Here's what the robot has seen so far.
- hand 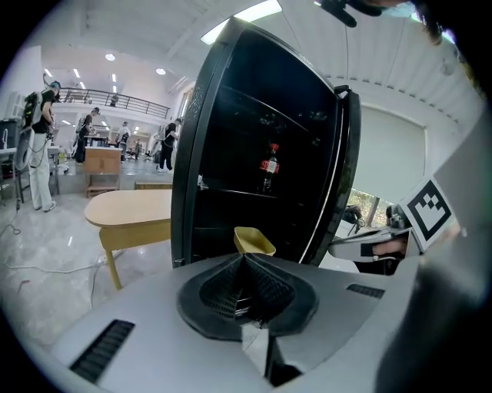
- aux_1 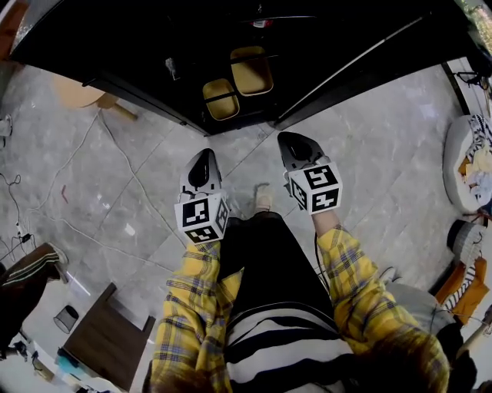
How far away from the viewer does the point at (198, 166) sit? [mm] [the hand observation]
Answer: approx. 154 mm
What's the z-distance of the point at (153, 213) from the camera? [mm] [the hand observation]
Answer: approx. 466 mm
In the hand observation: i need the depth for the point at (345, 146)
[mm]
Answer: approx. 231 mm
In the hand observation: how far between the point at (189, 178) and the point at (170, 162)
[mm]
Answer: approx. 3143 mm
